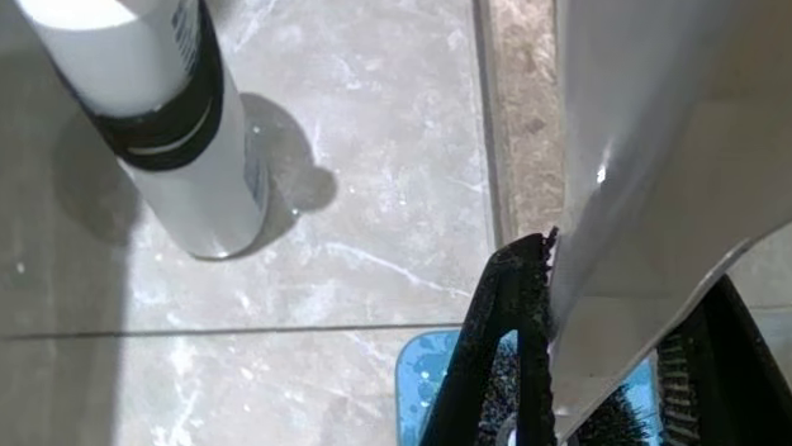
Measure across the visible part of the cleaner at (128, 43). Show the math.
Real span ≈ 5.8 cm
Edges: (59, 74), (207, 9)
Span in pixels = √((207 − 59)² + (74 − 9)²) = 162 px
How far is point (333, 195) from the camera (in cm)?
49.6
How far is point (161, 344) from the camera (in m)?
0.456
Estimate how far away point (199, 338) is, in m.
0.460
